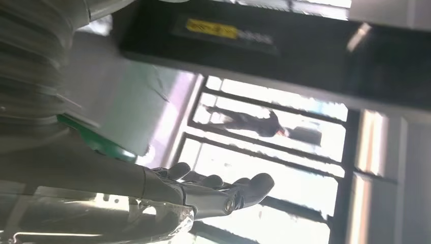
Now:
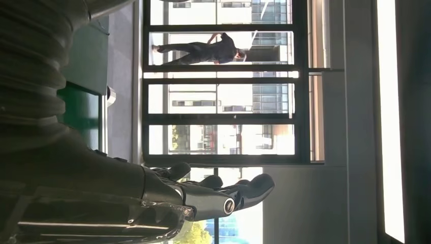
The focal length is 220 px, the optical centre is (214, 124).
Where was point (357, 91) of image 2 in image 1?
[415, 212]
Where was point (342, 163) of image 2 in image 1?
out of view
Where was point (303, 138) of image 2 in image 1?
out of view
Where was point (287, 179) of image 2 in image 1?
out of view
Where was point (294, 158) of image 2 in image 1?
out of view
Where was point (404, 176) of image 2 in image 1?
out of view
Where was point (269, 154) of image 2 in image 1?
out of view
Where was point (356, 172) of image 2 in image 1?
out of view
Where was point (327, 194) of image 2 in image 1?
out of view
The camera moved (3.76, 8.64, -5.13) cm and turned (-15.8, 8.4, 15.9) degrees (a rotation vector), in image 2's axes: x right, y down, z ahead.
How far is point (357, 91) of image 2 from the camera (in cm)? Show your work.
Match in image 1: (415, 212)
Lens distortion: small
Without the rotation = (415, 212) rotated by (15.8, -8.4, -15.9) degrees = (363, 97)
Parallax in x = 363 − 357 = 6 px, too small to triangulate
Depth ≈ 254.7 cm
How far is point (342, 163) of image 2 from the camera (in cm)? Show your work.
Match in image 1: out of view, so can't triangulate
Depth ≈ 266.5 cm
